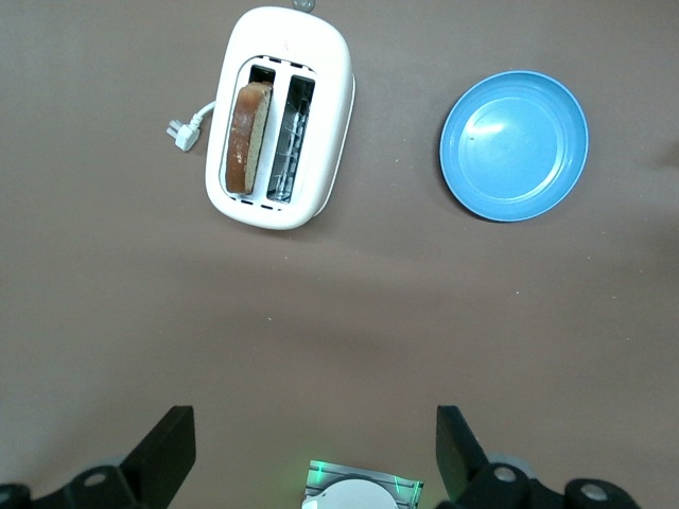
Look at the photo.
[INFO] the bread slice at 250,110 side relative to gripper (left/right): left
[INFO] lateral move to align with the white toaster at 286,48 (cm): left by 4.5
[INFO] the white toaster at 286,48 depth estimate (cm): 40.3
[INFO] forward gap from fingertips along the approach axis to the bread slice at 250,110 (cm): 21.2
